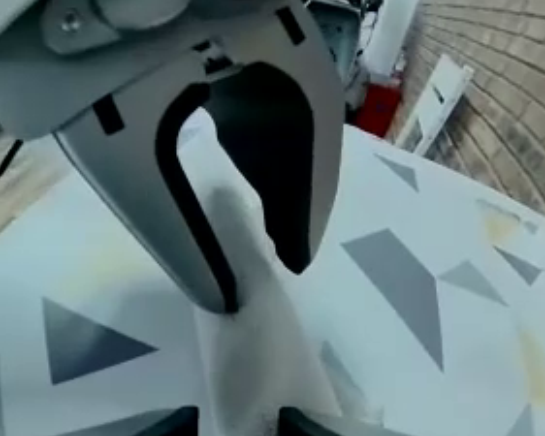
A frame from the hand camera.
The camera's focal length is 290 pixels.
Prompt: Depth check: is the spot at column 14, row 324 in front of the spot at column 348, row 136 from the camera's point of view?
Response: Yes

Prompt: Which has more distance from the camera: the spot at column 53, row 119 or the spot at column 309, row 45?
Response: The spot at column 309, row 45

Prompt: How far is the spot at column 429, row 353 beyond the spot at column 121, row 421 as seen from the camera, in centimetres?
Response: 6.4 cm

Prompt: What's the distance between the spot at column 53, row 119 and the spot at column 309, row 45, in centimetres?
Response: 10.6 cm

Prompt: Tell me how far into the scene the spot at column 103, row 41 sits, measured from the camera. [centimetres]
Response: 7.9 cm

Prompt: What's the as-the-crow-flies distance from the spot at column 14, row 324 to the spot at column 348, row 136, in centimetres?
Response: 40.3 cm

